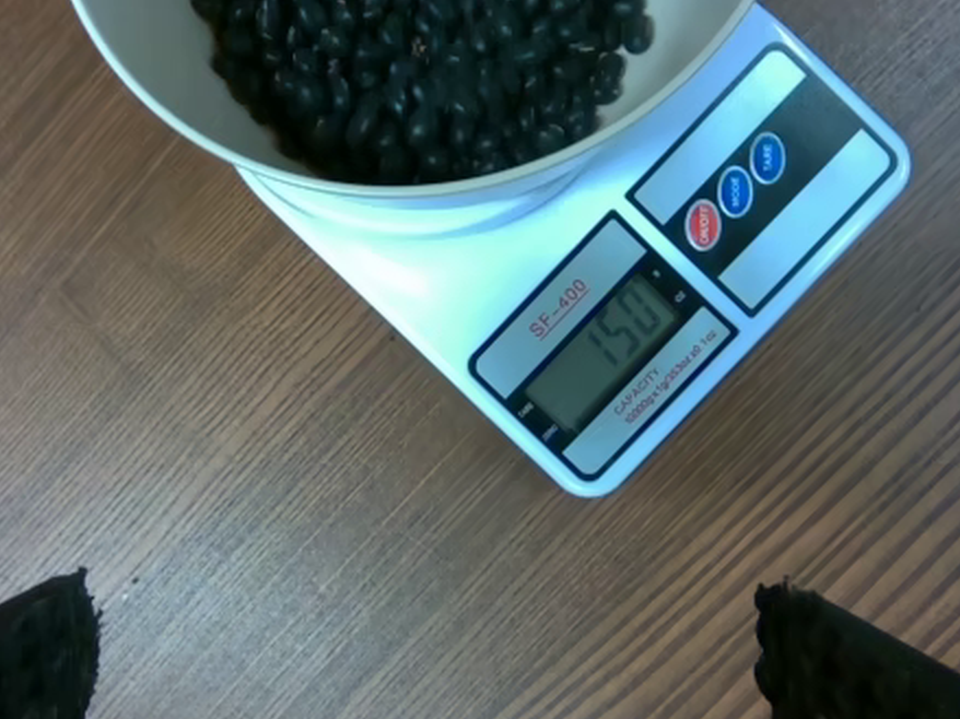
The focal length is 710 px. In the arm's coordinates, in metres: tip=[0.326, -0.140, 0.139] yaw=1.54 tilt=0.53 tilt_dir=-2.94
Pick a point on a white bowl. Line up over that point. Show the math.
White bowl: at (151, 38)
Spot straight below the gripper: (500, 493)
Offset right in the picture ≈ -0.084 m
Offset up in the picture ≈ 0.121 m
Picture right, in the arm's axes = (cos(yaw), sin(yaw)) = (cos(1.54), sin(1.54)) = (0.031, 1.000)
Picture up, in the arm's axes = (-sin(yaw), cos(yaw)) = (-1.000, 0.031)
Move = offset right * picture right + offset up * picture up = -0.084 * (0.031, 1.000) + 0.121 * (-1.000, 0.031) = (-0.124, -0.080) m
New position = tip + move = (0.326, -0.140) + (-0.124, -0.080) = (0.202, -0.220) m
Length of the move = sqrt((-0.124)^2 + (-0.080)^2) = 0.148 m
Lined up already (within 0.02 m)? 0.148 >= 0.02, so no
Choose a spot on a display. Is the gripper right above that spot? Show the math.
Display: at (619, 337)
Spot straight below the gripper: (500, 493)
Offset right in the picture ≈ 0.038 m
Offset up in the picture ≈ 0.051 m
Picture right, in the arm's axes = (cos(yaw), sin(yaw)) = (cos(1.54), sin(1.54)) = (0.031, 1.000)
Picture up, in the arm's axes = (-sin(yaw), cos(yaw)) = (-1.000, 0.031)
Move = offset right * picture right + offset up * picture up = 0.038 * (0.031, 1.000) + 0.051 * (-1.000, 0.031) = (-0.050, 0.040) m
New position = tip + move = (0.326, -0.140) + (-0.050, 0.040) = (0.276, -0.100) m
Length of the move = sqrt((-0.050)^2 + 0.040^2) = 0.064 m
Lined up (within 0.02 m)? 0.064 >= 0.02, so no
